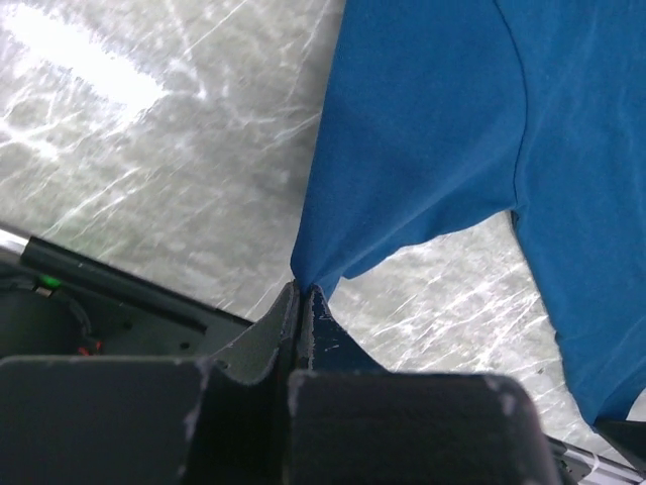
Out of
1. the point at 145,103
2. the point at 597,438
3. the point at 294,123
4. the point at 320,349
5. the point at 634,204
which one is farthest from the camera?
the point at 597,438

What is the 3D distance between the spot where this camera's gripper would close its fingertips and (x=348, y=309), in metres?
0.159

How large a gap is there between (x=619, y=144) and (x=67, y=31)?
13.55 inches

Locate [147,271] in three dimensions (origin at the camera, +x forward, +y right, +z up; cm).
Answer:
(24.7, -10.9, -1.6)

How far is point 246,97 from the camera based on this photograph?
0.210 m

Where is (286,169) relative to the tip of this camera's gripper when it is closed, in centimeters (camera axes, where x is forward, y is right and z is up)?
(8.6, -1.5, 6.3)

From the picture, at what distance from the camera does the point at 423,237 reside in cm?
28.0

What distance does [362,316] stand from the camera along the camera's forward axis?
0.311 m

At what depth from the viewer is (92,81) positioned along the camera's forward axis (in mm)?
190

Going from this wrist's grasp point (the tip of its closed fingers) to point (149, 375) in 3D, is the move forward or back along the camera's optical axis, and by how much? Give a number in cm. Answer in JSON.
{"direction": "back", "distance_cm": 11.6}

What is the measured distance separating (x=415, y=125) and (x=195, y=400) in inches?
8.97

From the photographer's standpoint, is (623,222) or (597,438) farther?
(597,438)

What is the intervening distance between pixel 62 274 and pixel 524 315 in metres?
0.366

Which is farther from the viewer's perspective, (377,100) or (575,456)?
(575,456)

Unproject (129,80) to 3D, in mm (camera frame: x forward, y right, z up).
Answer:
(193, -95, 81)

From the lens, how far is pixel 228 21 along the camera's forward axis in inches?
7.48

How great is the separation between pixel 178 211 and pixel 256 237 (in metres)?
0.050

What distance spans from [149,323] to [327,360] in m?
0.216

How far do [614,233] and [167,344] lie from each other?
0.361 meters

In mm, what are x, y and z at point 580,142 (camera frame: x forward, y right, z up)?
(272, 181, 71)

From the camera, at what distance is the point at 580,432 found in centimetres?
51.4

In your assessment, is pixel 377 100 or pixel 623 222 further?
pixel 623 222

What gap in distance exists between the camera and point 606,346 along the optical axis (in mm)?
400

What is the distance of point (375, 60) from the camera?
213mm

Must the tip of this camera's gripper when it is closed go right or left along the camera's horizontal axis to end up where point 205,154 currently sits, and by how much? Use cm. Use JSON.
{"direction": "left", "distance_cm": 5.9}

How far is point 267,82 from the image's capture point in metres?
0.208

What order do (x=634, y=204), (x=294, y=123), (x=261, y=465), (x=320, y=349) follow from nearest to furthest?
(x=261, y=465)
(x=320, y=349)
(x=294, y=123)
(x=634, y=204)
